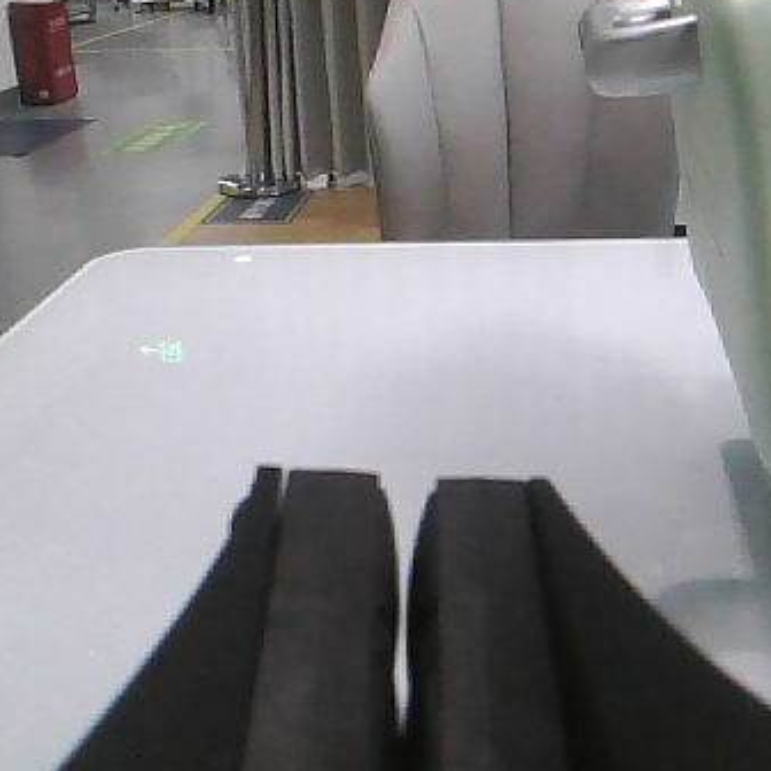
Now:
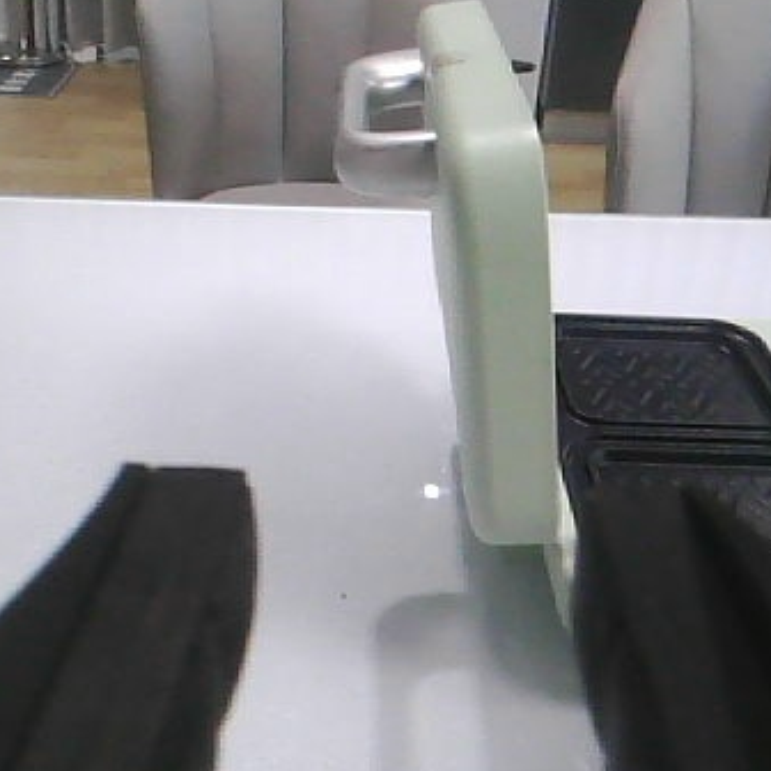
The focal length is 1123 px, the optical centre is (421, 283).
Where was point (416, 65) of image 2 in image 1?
[661, 0]
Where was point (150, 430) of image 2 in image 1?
[397, 432]
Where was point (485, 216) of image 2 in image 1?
[765, 68]
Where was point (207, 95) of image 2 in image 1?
[434, 180]
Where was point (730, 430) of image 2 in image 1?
out of view
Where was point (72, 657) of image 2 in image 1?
on the gripper
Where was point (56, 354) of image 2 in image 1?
[302, 370]
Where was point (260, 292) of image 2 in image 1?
[500, 314]
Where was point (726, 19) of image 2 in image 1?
out of view
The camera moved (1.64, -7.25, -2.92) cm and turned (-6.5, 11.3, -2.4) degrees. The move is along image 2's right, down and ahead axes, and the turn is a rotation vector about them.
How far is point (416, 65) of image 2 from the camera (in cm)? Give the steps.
Match in image 1: (661, 0)
Lens distortion: small
Without the rotation = (661, 0) rotated by (6.5, -11.3, 2.4) degrees = (455, -126)
Parallax in y = -126 - 65 = -191 px
Pixels from centre = -126 - 283 = -409 px
Depth = (focal length * move down - pixels from centre * move ahead) / parallax = (1123 * (-7.25) - (-409) * (-2.92)) / (-191) = (-8141.75 - 1194.28) / (-191) = -9336.03 / (-191) = 48.9 cm
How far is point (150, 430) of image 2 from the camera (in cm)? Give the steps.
Match in image 1: (397, 432)
Lens distortion: small
Without the rotation = (397, 432) rotated by (6.5, -11.3, 2.4) degrees = (169, 300)
Parallax in y = 300 - 430 = -130 px
Pixels from centre = 300 - 283 = 17 px
Depth = (focal length * move down - pixels from centre * move ahead) / parallax = (1123 * (-7.25) - 17 * (-2.92)) / (-130) = (-8141.75 - (-49.64)) / (-130) = -8092.11 / (-130) = 62.2 cm
